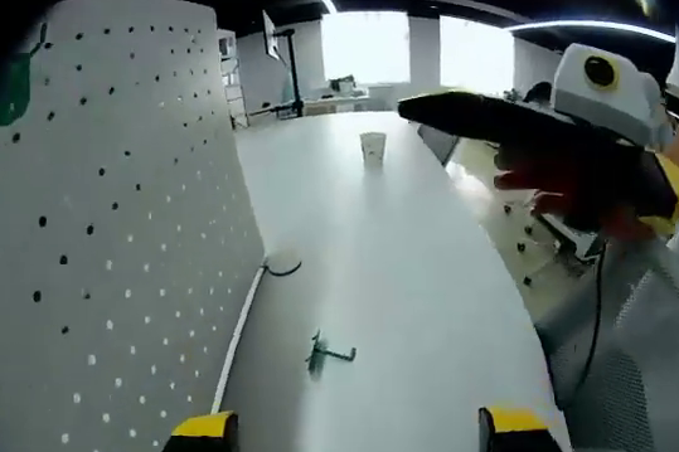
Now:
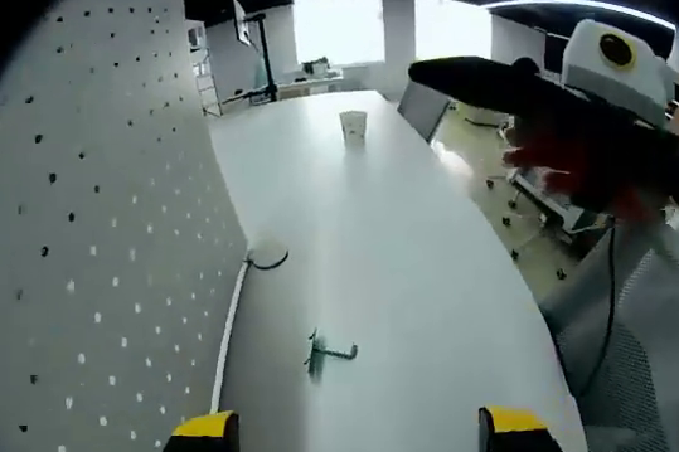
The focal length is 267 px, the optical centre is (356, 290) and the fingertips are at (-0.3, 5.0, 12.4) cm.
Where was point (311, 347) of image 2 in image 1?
[312, 347]
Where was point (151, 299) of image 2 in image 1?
[162, 310]
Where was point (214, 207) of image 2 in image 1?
[238, 216]
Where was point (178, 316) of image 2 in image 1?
[187, 327]
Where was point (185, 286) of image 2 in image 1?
[197, 299]
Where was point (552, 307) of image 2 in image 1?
[547, 326]
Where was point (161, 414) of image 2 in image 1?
[162, 418]
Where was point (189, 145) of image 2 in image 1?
[217, 157]
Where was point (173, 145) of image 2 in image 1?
[202, 156]
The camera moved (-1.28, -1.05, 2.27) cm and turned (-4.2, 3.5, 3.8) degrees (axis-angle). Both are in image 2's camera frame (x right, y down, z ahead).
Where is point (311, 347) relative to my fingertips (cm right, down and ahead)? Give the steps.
In image 1: (312, 347)
Lens distortion: small
Without the rotation = (312, 347) rotated by (4.2, -3.5, -3.8) degrees = (299, 331)
Parallax in y = 331 - 347 = -16 px
Pixels from centre = 331 - 290 = 41 px
Depth = (focal length · move down - pixels from centre · move ahead) / parallax = (267 · (-1.05) - 41 · 2.27) / (-16) = (-280.35 - 93.07) / (-16) = -373.42 / (-16) = 23.3 cm
Right of the camera ≈ -4.1 cm
Down from the camera ≈ 5.2 cm
From the fingertips = (right, down, depth) - fingertips = (-4.1, 5.2, 23.3) - (-0.3, 5.0, 12.4) = (-3.8, 0.2, 10.9) cm
Between the fingers? no
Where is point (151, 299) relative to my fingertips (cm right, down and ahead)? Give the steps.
In image 1: (162, 310)
Lens distortion: too large to triangulate
Depth by eye ≈ 14.7 cm
Right of the camera ≈ -14.4 cm
Down from the camera ≈ 0.6 cm
From the fingertips = (right, down, depth) - fingertips = (-14.4, 0.6, 14.7) - (-0.3, 5.0, 12.4) = (-14.1, -4.4, 2.3) cm
Between the fingers? no
